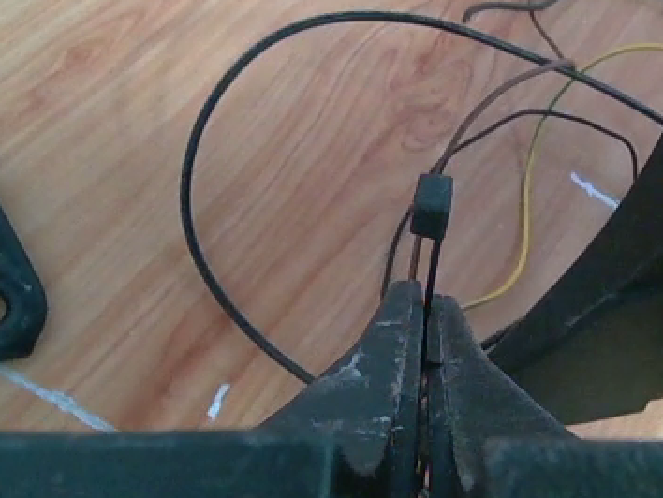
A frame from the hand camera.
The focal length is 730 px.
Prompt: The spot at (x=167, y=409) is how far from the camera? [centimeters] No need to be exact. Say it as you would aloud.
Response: nineteen centimetres

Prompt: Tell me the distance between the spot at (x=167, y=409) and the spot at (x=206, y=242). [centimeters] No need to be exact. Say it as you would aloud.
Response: four centimetres

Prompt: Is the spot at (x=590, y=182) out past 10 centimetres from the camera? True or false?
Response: true

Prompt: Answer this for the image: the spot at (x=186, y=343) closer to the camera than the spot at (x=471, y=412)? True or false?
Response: false

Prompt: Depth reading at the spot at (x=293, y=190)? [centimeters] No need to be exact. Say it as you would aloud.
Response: twenty-two centimetres

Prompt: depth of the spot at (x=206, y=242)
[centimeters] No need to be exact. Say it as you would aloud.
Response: twenty-one centimetres

